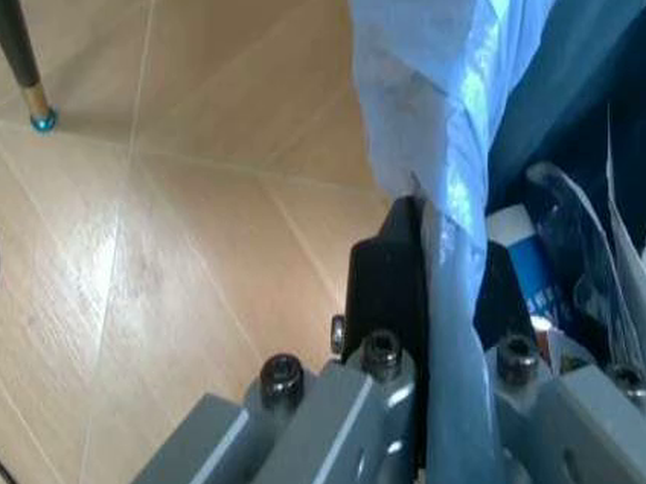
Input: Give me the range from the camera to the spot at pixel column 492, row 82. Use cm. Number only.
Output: 11.4
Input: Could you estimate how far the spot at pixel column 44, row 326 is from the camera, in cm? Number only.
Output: 74.9
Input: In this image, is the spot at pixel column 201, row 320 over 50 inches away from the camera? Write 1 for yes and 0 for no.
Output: 0
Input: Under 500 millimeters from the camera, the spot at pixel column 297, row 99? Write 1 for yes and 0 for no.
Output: 0
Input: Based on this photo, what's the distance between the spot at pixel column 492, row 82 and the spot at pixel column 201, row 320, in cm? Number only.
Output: 71.9
